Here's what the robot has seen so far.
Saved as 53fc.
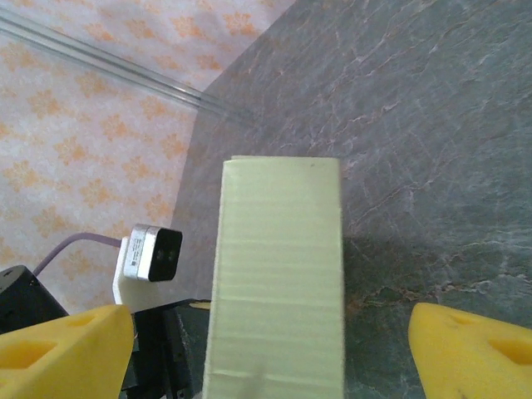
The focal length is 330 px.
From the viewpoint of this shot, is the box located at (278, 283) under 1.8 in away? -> no
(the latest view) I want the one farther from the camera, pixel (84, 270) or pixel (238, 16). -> pixel (84, 270)
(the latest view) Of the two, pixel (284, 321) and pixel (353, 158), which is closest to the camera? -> pixel (284, 321)
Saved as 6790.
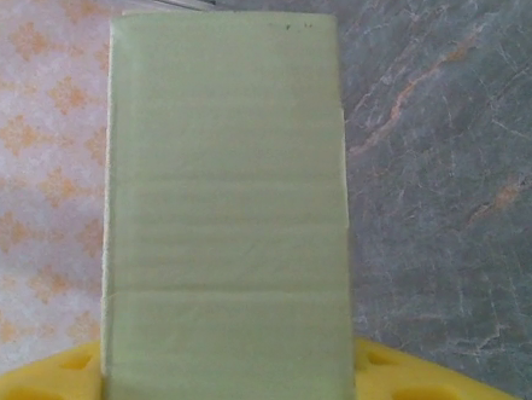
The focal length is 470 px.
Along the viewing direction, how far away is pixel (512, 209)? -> 10.5 in
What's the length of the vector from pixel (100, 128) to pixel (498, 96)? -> 23.3 in
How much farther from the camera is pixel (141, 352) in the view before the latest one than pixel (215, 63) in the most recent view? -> 5.1 in
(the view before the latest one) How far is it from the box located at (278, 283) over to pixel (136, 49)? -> 25.5 in
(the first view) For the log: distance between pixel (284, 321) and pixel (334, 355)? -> 0.7 in
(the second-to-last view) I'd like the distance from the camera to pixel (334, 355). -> 3.6 in
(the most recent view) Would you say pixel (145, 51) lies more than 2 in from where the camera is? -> yes
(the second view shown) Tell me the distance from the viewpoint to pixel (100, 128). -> 28.3 in
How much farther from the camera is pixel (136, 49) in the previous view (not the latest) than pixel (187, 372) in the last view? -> 21.2 in
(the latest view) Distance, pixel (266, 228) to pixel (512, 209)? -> 9.1 in
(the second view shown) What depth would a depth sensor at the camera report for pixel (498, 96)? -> 11.0 in
